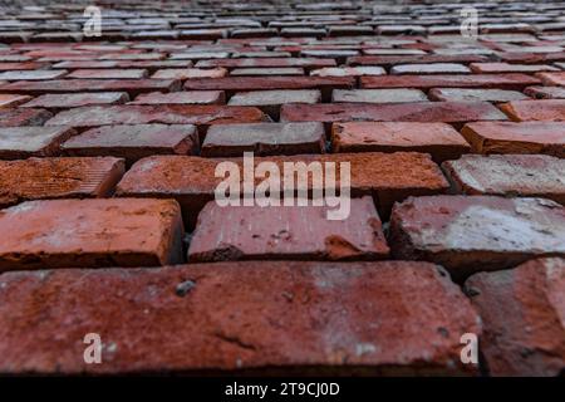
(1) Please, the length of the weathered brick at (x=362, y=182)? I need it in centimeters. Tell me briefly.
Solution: Physically, the weathered brick at (x=362, y=182) is about 23.5 cm in length.
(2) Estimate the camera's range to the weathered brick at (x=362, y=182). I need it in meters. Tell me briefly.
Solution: From where the picture was taken, the weathered brick at (x=362, y=182) is about 0.445 m away.
